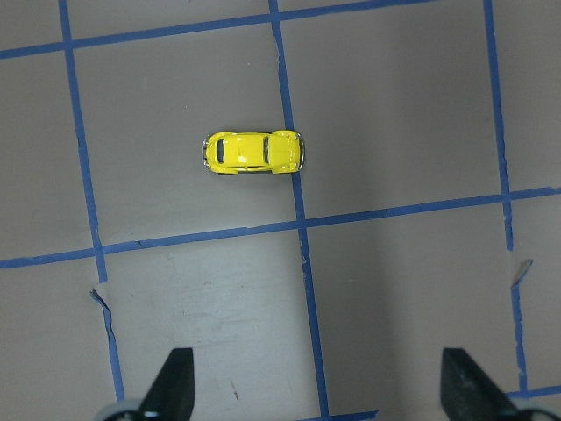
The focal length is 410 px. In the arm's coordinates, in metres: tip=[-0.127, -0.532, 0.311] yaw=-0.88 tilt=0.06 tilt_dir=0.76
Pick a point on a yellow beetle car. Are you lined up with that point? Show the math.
Yellow beetle car: pixel (230, 153)
Where the gripper would land: (294, 247)
Offset right in the picture ≈ -0.071 m
Offset up in the picture ≈ 0.108 m
Picture right, in the arm's axes = (cos(yaw), sin(yaw)) = (cos(-0.88), sin(-0.88)) = (0.637, -0.771)
Picture up, in the arm's axes = (-sin(yaw), cos(yaw)) = (0.771, 0.637)
Move = offset right × picture right + offset up × picture up = -0.071 × (0.637, -0.771) + 0.108 × (0.771, 0.637) = (0.038, 0.124) m
Target = tip + move = (-0.127, -0.532) + (0.038, 0.124) = (-0.089, -0.408) m
Length of the move = √(0.038² + 0.124²) = 0.130 m
Lined up (within 0.02 m)? 0.130 ≥ 0.02, so no
